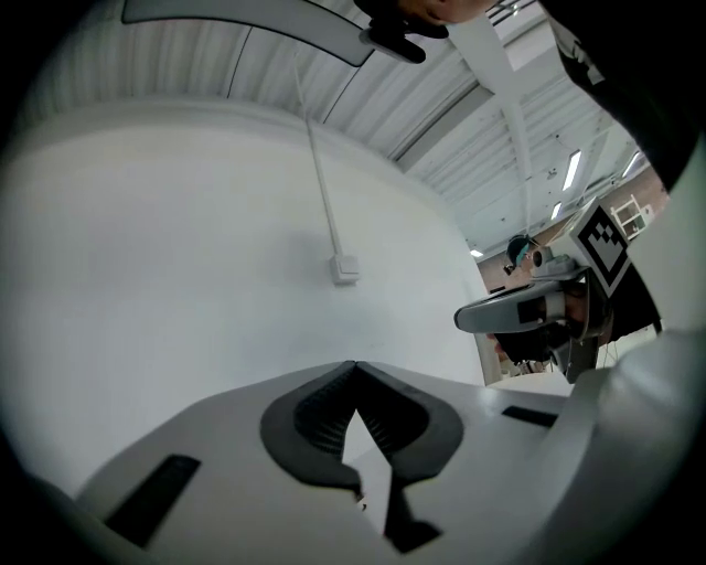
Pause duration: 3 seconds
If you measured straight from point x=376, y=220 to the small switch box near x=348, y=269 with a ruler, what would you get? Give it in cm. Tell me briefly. Best guess: 39.9 cm.
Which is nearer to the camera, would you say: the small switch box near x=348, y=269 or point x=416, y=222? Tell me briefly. The small switch box near x=348, y=269 is nearer the lens.
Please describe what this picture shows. A fisheye view from a gripper shows its jaws at the bottom, a plain wall with a small box and conduit on it, and another device with a square black-and-white marker on the right.
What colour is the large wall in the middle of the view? The wall is white.
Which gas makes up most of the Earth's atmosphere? Nitrogen makes up most of the Earth's atmosphere.
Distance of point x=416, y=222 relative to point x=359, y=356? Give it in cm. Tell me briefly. Best guess: 94.8 cm.
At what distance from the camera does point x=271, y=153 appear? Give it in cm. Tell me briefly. 54.4 cm, roughly.
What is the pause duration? The pause duration is 3 seconds.
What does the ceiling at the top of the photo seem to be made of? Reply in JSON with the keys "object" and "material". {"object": "ceiling", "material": "corrugated metal"}
